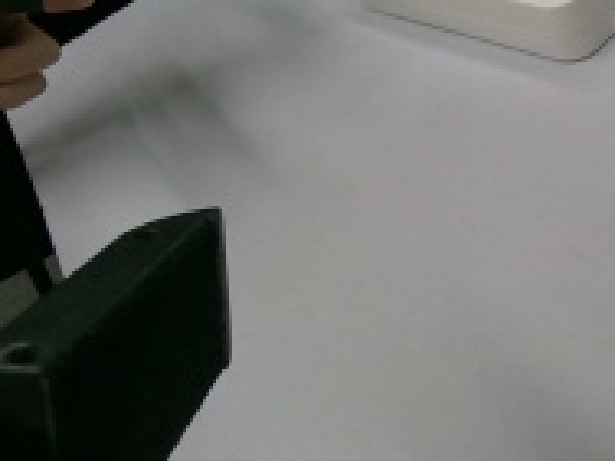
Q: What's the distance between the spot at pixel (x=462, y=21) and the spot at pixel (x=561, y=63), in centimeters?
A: roughly 5.5 cm
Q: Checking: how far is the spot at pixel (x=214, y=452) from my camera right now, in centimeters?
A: Approximately 24.0 cm.
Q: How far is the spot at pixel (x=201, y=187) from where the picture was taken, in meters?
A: It's 0.346 m away.
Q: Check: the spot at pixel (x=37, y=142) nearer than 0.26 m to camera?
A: No.
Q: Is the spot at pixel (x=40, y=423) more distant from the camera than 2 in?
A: Yes.
